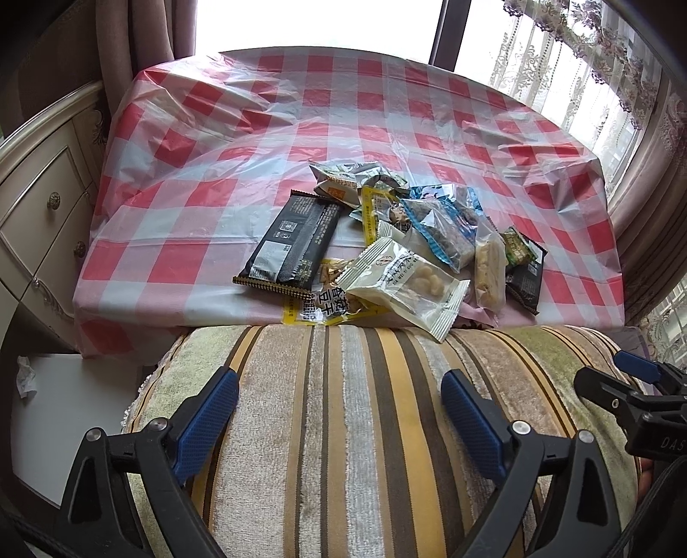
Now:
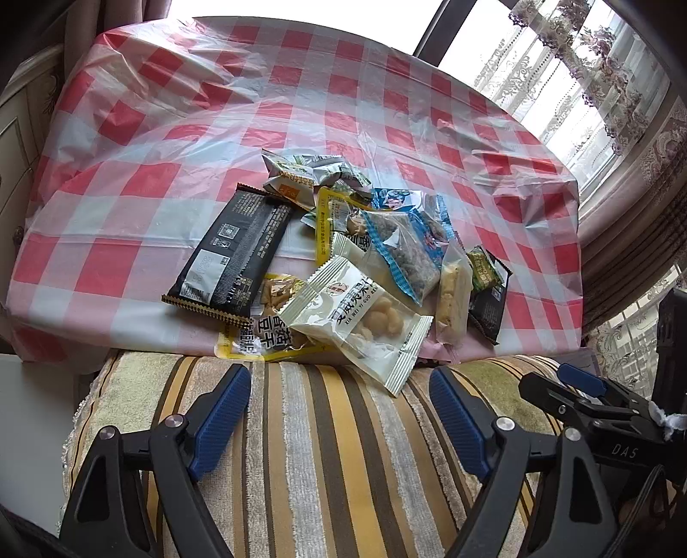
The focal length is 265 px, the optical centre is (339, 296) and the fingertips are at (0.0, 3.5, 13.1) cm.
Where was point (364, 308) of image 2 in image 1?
[408, 273]
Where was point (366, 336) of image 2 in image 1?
[412, 295]
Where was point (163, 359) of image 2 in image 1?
[231, 330]
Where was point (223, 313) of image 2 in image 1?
[288, 287]
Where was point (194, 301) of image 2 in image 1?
[262, 280]
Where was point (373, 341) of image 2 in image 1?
[418, 299]
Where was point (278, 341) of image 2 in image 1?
[336, 308]
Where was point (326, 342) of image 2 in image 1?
[378, 302]
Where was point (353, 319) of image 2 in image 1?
[399, 281]
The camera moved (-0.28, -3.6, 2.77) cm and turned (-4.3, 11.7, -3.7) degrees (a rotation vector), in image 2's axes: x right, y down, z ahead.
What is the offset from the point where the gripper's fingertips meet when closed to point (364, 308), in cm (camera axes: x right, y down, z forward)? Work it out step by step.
In image 1: (408, 273)
Lens distortion: small
Corrected for the turn = (408, 273) rotated by (4.3, -11.7, 3.7) degrees = (355, 256)
Parallax in y = 256 - 308 = -52 px
Pixels from centre = 256 - 296 = -40 px
Depth = (focal length * move down - pixels from centre * move ahead) / parallax = (265 * (-3.6) - (-40) * 2.77) / (-52) = (-954 - (-110.8)) / (-52) = -843.2 / (-52) = 16.2 cm
Right of the camera = (x - centre x) * depth / focal length = (364 - 339) * 16.2 / 265 = 1.5 cm
Down from the camera = (y - centre y) * depth / focal length = (308 - 296) * 16.2 / 265 = 0.7 cm
From the fingertips = (right, down, depth) - fingertips = (1.5, 0.7, 16.2) - (0.0, 3.5, 13.1) = (1.5, -2.8, 3.1) cm
Between the fingers? no
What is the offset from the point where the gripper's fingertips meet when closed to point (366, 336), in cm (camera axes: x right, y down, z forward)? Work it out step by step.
In image 1: (412, 295)
Lens distortion: small
Corrected for the turn = (412, 295) rotated by (4.3, -11.7, 3.7) degrees = (357, 278)
Parallax in y = 278 - 336 = -58 px
Pixels from centre = 278 - 296 = -18 px
Depth = (focal length * move down - pixels from centre * move ahead) / parallax = (265 * (-3.6) - (-18) * 2.77) / (-58) = (-954 - (-49.86)) / (-58) = -904.14 / (-58) = 15.6 cm
Right of the camera = (x - centre x) * depth / focal length = (366 - 339) * 15.6 / 265 = 1.6 cm
Down from the camera = (y - centre y) * depth / focal length = (336 - 296) * 15.6 / 265 = 2.4 cm
From the fingertips = (right, down, depth) - fingertips = (1.6, 2.4, 15.6) - (0.0, 3.5, 13.1) = (1.6, -1.1, 2.5) cm
Between the fingers? no
